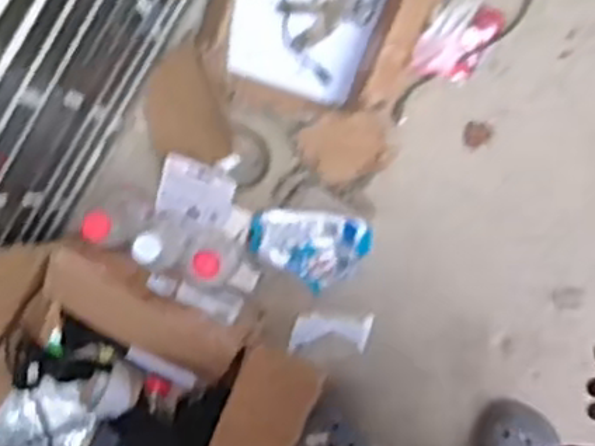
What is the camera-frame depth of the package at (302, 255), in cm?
123.6
